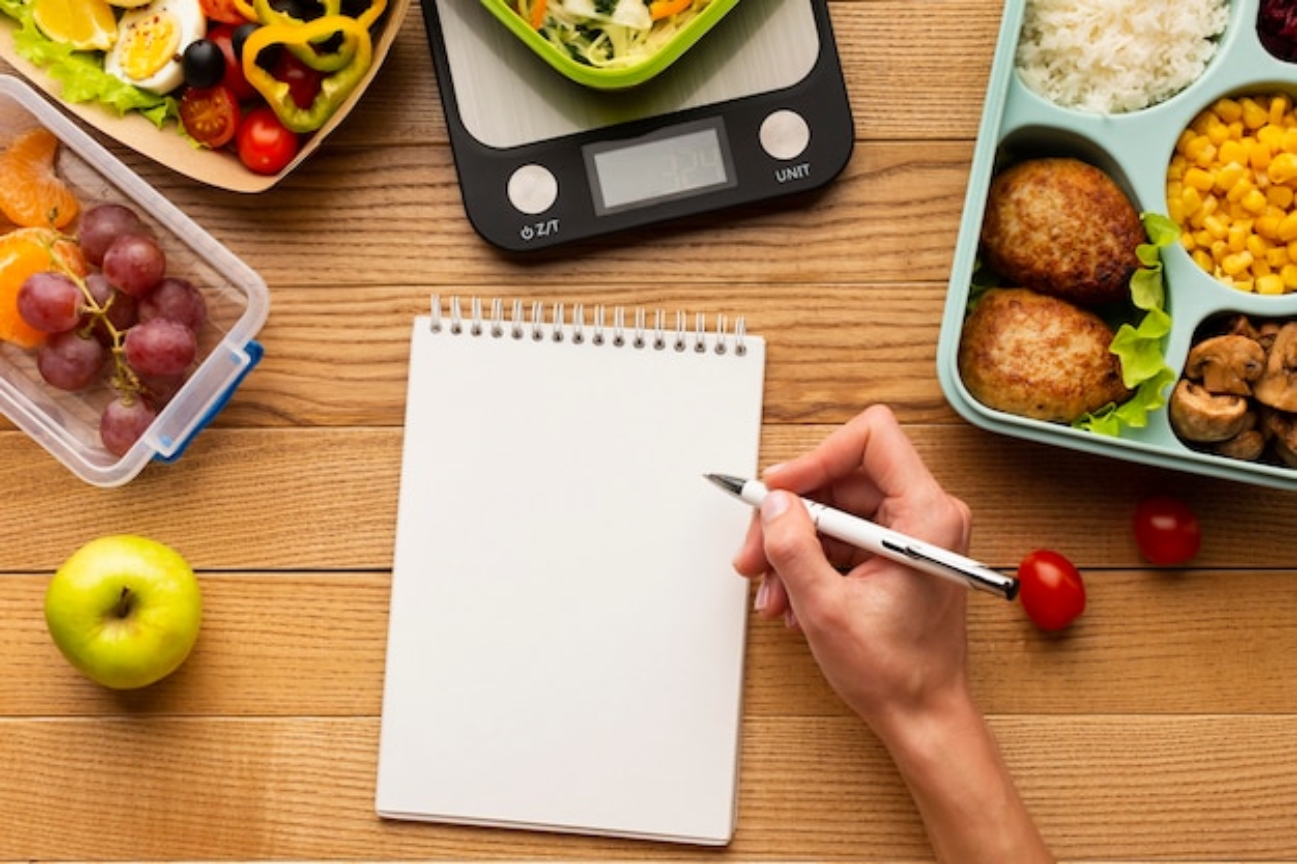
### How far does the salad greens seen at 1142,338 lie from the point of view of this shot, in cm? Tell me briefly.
It's about 85.6 cm away.

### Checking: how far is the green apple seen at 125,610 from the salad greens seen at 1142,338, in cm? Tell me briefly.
Estimated: 43.7 cm.

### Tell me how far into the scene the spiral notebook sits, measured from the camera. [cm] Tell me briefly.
About 89.3 cm.

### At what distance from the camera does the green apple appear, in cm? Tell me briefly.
I'd estimate 86.7 cm.

